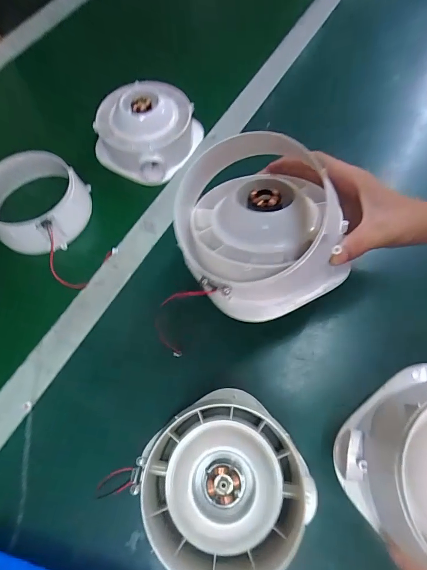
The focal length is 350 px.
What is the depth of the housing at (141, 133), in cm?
49.2
